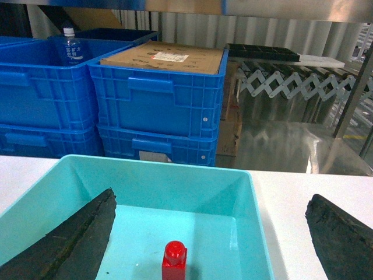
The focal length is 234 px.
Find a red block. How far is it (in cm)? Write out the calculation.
Pixel: (174, 261)
Opposite edges: (162, 260), (186, 260)
Apparent size = 186 - 162 = 24 px
Real size ≈ 3.1 cm
Depth = focal length * real size / apparent size = 234 * 3.1 / 24 = 30.2 cm
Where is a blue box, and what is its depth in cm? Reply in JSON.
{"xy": [245, 193], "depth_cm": 37.7}
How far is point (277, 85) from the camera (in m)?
1.45
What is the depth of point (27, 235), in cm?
31.9
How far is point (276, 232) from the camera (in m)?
0.40
